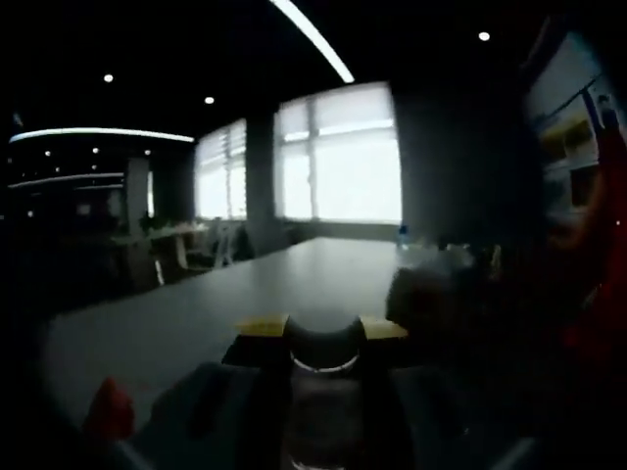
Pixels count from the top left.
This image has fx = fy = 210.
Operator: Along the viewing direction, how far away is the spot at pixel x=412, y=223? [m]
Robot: About 2.124 m.
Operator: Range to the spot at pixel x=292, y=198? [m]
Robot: About 2.859 m.
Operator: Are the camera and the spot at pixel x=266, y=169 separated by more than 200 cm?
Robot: Yes.
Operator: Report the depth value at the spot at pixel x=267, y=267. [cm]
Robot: About 117.0 cm.
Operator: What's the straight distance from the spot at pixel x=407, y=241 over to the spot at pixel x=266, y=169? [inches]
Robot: About 87.8 in.
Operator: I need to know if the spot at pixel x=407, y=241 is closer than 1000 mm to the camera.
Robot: No.
